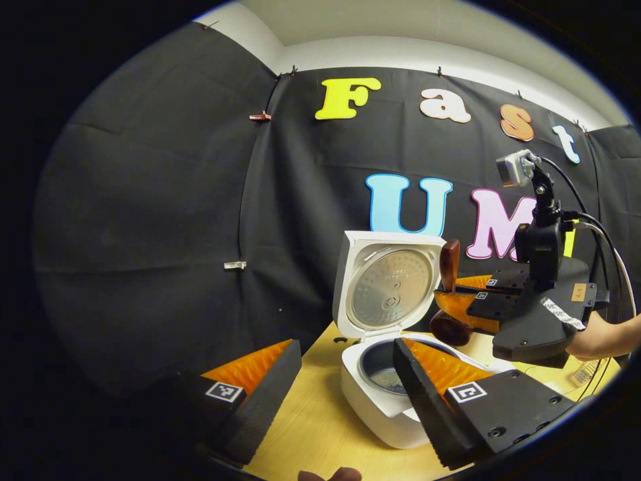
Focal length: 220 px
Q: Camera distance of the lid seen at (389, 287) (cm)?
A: Approximately 38.5 cm
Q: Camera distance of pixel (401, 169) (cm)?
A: Approximately 72.8 cm
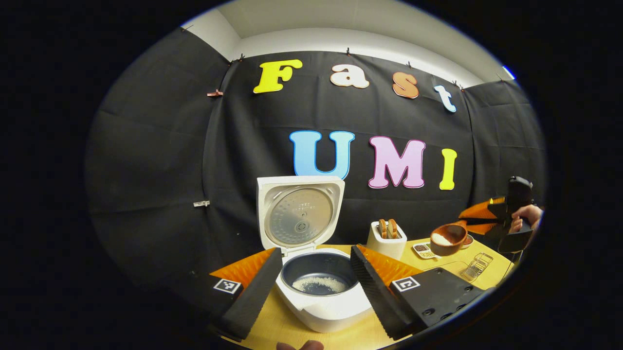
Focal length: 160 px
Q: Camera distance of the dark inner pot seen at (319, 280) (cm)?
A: Approximately 38.8 cm
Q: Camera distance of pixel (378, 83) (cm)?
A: Approximately 73.4 cm
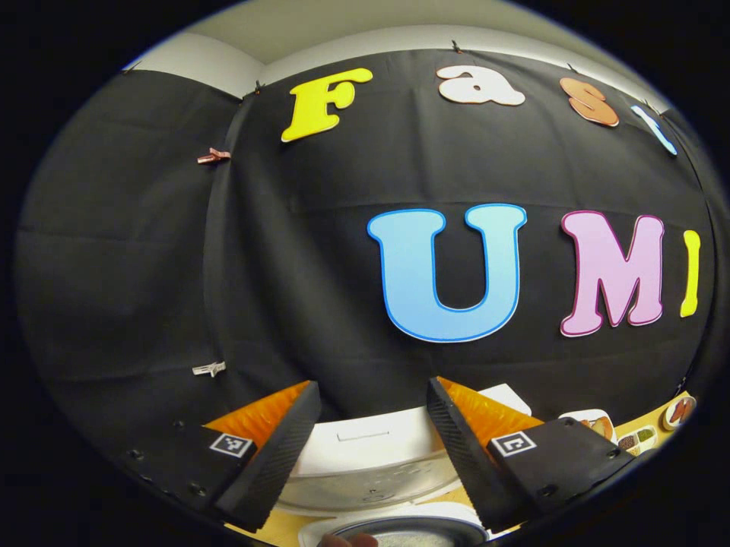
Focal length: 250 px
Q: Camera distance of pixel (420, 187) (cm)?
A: Approximately 48.0 cm
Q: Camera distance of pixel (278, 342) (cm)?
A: Approximately 59.5 cm
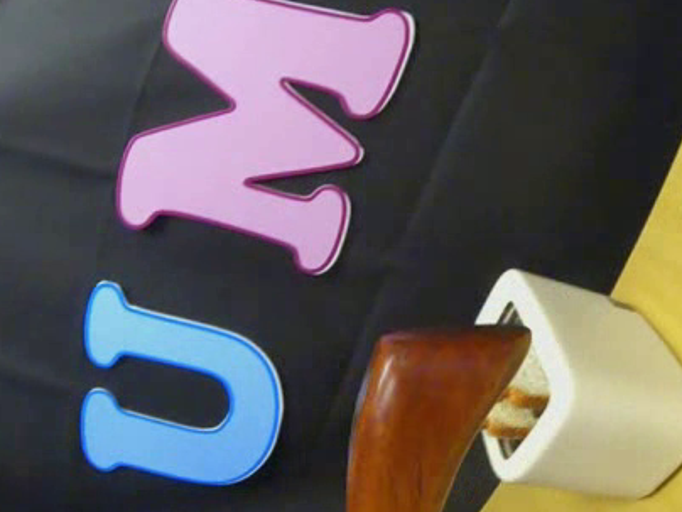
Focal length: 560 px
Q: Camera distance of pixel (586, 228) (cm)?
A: Approximately 64.3 cm
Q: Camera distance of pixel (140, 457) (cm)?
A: Approximately 71.8 cm
